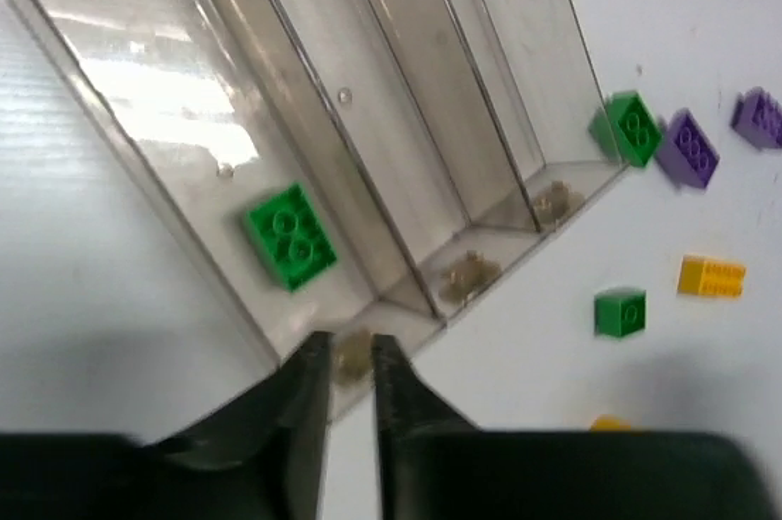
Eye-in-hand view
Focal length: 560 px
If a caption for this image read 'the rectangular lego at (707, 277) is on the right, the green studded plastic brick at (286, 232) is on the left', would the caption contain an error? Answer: no
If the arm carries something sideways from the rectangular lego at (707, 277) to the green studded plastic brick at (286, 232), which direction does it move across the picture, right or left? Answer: left
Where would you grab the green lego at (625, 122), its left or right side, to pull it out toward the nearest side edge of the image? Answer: right
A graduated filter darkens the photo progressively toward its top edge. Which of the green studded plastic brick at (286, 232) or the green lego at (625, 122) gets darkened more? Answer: the green lego
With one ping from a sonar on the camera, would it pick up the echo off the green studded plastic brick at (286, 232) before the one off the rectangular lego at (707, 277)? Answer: yes
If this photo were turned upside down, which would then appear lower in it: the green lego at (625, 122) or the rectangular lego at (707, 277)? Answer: the green lego
